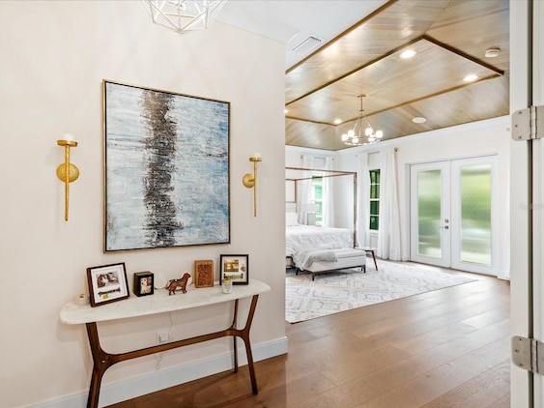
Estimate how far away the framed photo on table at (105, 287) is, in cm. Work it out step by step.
Edges: (88, 287), (127, 281)
True size ≈ 25.9 cm
Size in the image = √((127 - 88)² + (287 - 281)²) = 39 px
Focal length ≈ 290 px
Depth = focal length × true size / size in the image = 290 × 25.9 / 39 = 192.6 cm
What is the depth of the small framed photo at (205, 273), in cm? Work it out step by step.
Edges: (203, 259), (203, 287)
True size ≈ 21.3 cm
Size in the image = 287 - 259 = 28 px
Depth = focal length × true size / size in the image = 290 × 21.3 / 28 = 220.6 cm
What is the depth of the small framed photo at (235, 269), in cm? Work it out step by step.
Edges: (234, 254), (234, 285)
True size ≈ 24.3 cm
Size in the image = 285 - 254 = 31 px
Depth = focal length × true size / size in the image = 290 × 24.3 / 31 = 227.3 cm
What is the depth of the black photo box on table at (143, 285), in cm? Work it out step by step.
Edges: (143, 271), (143, 296)
True size ≈ 16.8 cm
Size in the image = 296 - 271 = 25 px
Depth = focal length × true size / size in the image = 290 × 16.8 / 25 = 194.9 cm
